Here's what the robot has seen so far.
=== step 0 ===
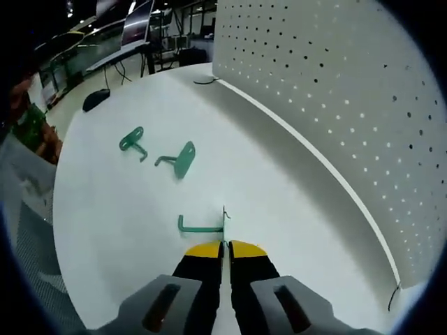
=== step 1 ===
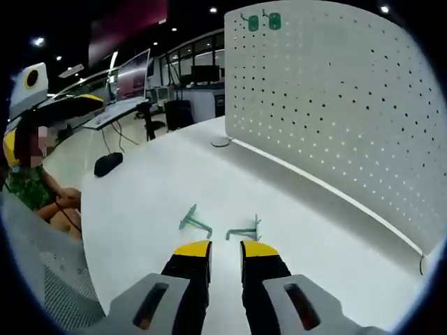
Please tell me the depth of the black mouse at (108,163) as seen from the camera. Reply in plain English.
In this image, the depth of the black mouse at (108,163) is roughly 29.9 centimeters.
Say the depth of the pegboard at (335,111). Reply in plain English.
The pegboard at (335,111) is at a depth of 17.9 centimeters.
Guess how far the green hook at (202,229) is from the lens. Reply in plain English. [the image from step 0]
The depth of the green hook at (202,229) is 13.1 centimeters.
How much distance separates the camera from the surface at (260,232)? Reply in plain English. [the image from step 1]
From the lens, the surface at (260,232) is about 18.7 centimeters away.
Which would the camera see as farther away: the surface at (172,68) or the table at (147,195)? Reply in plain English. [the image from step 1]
Comparing the table at (147,195) and the surface at (172,68), the more distant object is the surface at (172,68).
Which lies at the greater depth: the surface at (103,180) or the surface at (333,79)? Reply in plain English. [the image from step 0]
Of the surface at (103,180) and the surface at (333,79), the camera is farther from the surface at (103,180).
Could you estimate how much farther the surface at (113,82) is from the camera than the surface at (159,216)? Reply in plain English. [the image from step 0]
The depth gap between the surface at (159,216) and the farther surface at (113,82) is 216.7 centimeters.
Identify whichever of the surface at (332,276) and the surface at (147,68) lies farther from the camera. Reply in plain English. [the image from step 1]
As for the surface at (332,276) and the surface at (147,68), the farther away is the surface at (147,68).
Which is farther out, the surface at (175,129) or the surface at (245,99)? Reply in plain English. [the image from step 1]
Comparing the surface at (245,99) and the surface at (175,129), the more distant object is the surface at (175,129).
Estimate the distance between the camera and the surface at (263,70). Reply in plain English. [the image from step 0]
Seen from the camera, the surface at (263,70) lies at a depth of 20.4 centimeters.
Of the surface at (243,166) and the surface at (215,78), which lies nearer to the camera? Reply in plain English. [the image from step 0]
Looking at the surface at (243,166) and the surface at (215,78), the camera sits closer to the surface at (243,166).
